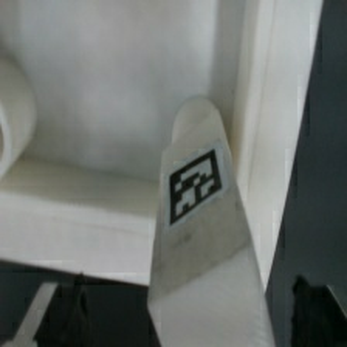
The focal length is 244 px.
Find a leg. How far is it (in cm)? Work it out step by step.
Position in the image: (198, 233)
Endpoints: (155, 237), (247, 220)
Size in the image = sqrt((247 - 155)**2 + (237 - 220)**2) = 94 px
Actual size ~ 3.2 cm
Distance = focal length * actual size / size in the image = 244 * 3.2 / 94 = 8.3 cm
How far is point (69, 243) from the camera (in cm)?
14.3
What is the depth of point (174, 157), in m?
0.117
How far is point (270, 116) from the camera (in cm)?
12.1
